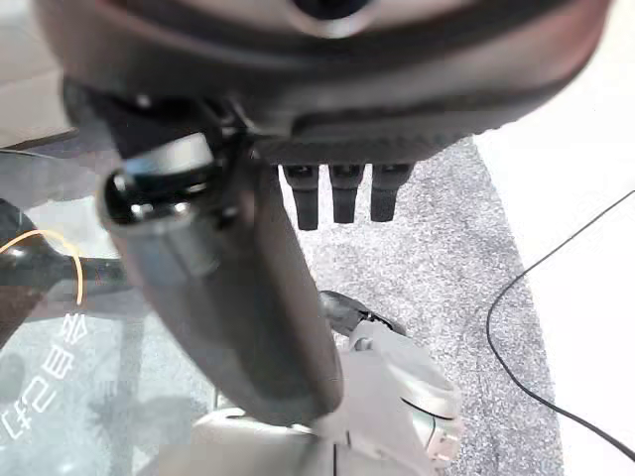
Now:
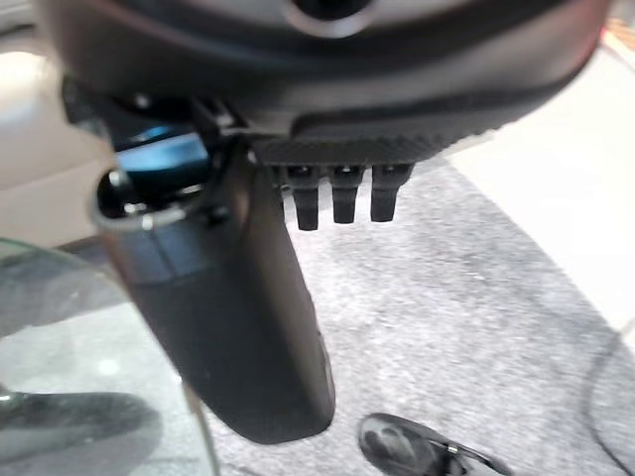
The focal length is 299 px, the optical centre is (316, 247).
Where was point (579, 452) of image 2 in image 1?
[458, 325]
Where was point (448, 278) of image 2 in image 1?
[407, 194]
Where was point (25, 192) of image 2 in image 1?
[42, 78]
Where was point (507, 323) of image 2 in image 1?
[440, 235]
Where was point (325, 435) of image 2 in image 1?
hidden
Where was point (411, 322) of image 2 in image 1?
[367, 226]
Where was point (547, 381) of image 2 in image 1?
[453, 279]
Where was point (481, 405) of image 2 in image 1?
[402, 288]
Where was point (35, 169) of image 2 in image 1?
[48, 57]
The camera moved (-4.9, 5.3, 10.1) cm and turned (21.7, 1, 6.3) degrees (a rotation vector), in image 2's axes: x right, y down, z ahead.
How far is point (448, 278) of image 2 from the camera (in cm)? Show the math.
In image 1: (407, 194)
Lens distortion: small
With the camera's turn undone = (407, 194) rotated by (-21.7, -1, -6.3) degrees = (401, 299)
Disparity in x = 401 - 448 = -47 px
Pixels from centre = 401 - 316 = 85 px
Depth = (focal length * move right - pixels from centre * move ahead) / disparity = (299 * (-4.9) - 85 * 10.1) / (-47) = (-1465.1 - 858.5) / (-47) = -2323.6 / (-47) = 49.4 cm
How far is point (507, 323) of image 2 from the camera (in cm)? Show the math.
In image 1: (440, 235)
Lens distortion: small
With the camera's turn undone = (440, 235) rotated by (-21.7, -1, -6.3) degrees = (444, 337)
Disparity in x = 444 - 507 = -63 px
Pixels from centre = 444 - 316 = 128 px
Depth = (focal length * move right - pixels from centre * move ahead) / disparity = (299 * (-4.9) - 128 * 10.1) / (-63) = (-1465.1 - 1292.8) / (-63) = -2757.9 / (-63) = 43.8 cm
